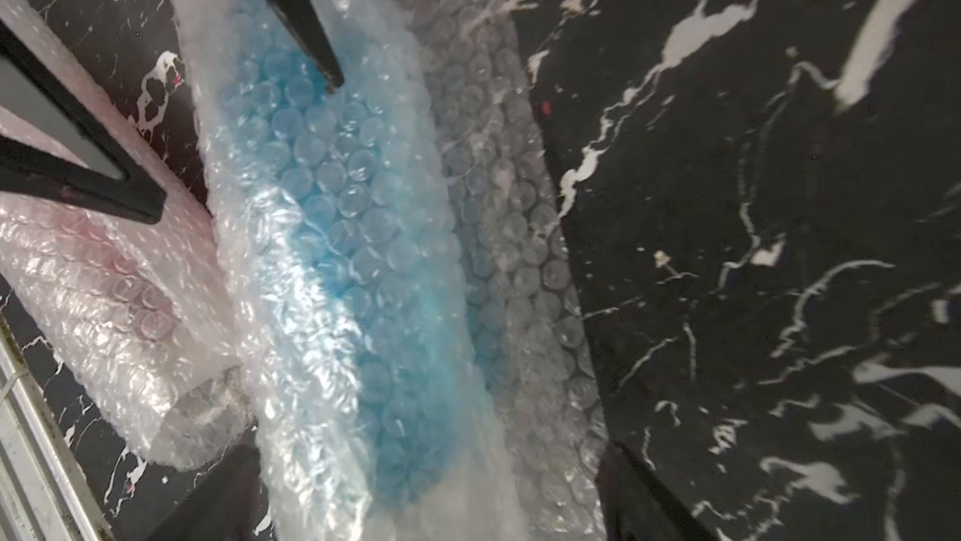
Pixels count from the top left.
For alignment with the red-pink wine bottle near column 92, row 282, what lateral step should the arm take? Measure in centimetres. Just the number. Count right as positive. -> -12.4
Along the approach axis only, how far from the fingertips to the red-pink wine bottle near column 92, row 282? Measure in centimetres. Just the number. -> 6.9
